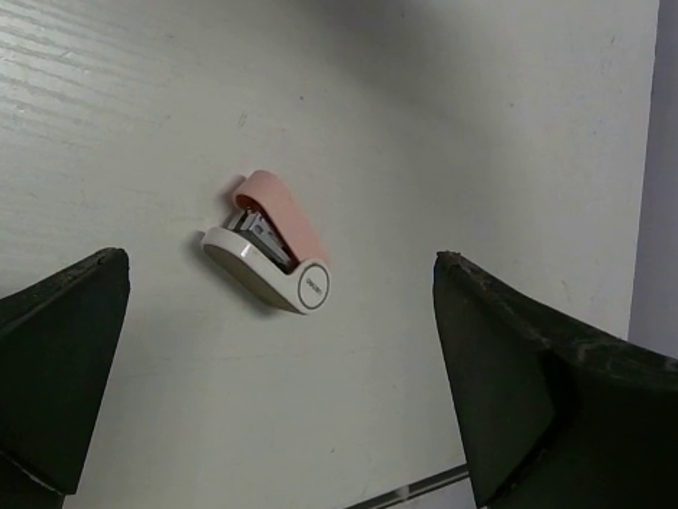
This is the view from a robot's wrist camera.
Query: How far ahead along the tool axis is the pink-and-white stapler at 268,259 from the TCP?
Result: ~5.1 centimetres
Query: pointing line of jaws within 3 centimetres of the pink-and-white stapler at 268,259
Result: No
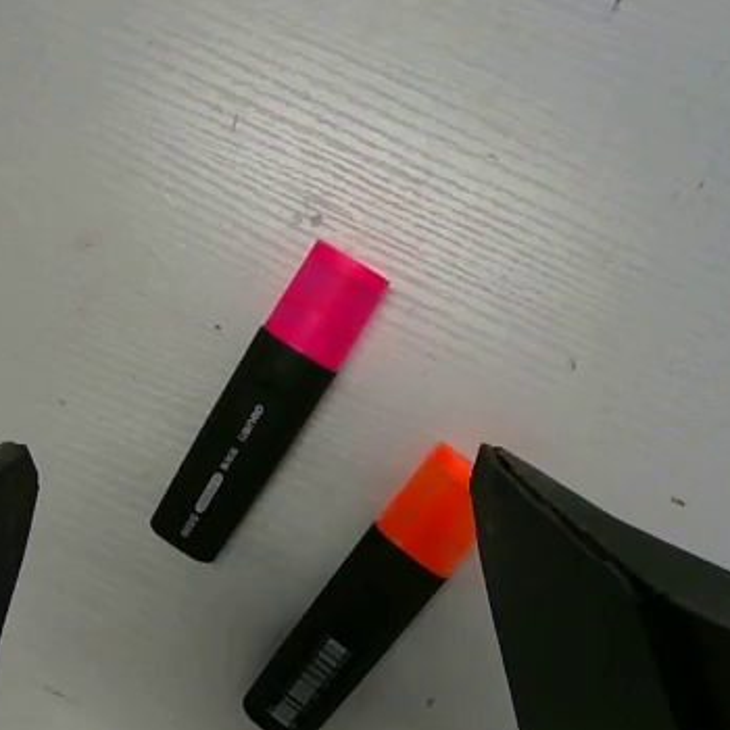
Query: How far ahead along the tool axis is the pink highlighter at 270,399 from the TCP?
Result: ~6.8 centimetres
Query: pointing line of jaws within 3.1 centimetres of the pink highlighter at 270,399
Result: No
